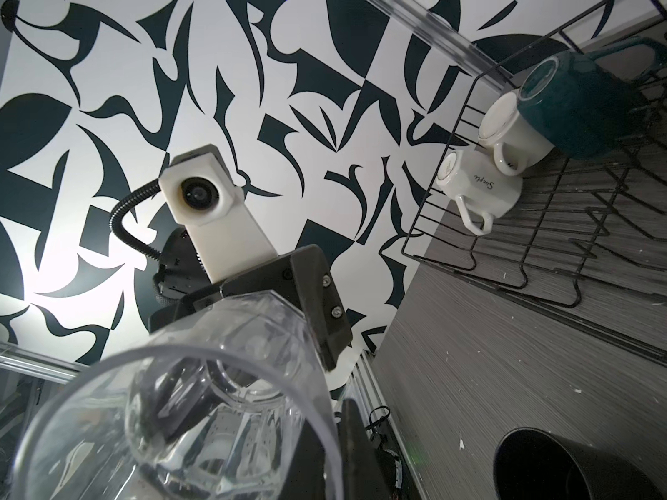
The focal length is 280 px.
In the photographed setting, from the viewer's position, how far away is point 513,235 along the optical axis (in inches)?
17.65

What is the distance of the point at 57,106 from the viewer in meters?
0.561

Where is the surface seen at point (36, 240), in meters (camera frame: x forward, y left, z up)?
(0.604, 0.637, 0.020)

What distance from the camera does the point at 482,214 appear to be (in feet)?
1.461

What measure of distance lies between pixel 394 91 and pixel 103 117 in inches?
24.31

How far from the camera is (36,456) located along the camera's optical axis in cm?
6.6

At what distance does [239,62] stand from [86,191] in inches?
16.19

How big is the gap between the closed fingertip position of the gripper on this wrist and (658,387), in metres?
0.327

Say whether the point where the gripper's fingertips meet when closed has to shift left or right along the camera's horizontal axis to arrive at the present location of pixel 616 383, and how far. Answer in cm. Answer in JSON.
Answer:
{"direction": "right", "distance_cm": 27.3}

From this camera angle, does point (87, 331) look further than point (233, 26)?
Yes

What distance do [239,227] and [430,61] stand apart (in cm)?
66.4

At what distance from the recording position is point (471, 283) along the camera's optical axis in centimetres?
49.0

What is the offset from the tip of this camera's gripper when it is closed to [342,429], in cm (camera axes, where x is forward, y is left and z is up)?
(-1.6, 0.3, 0.5)

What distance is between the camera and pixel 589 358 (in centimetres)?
29.9

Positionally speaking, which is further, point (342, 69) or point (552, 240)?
point (342, 69)

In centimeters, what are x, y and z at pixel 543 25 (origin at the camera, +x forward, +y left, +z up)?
(49.1, -36.8, 36.7)

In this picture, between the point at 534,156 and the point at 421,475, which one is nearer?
the point at 534,156

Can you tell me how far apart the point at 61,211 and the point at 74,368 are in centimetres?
34.7

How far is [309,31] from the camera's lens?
1.936ft

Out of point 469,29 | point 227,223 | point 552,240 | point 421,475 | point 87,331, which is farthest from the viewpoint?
point 87,331

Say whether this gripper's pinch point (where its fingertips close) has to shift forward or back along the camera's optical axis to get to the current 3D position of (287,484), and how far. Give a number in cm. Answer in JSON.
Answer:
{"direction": "back", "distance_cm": 3.6}

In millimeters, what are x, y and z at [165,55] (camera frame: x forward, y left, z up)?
(566, 336, 365)

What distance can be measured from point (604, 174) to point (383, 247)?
0.428 metres

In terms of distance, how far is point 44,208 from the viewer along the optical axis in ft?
1.947

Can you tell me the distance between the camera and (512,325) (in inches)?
15.48

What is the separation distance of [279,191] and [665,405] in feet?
2.085

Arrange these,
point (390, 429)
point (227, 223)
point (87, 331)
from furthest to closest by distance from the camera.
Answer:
point (87, 331), point (390, 429), point (227, 223)
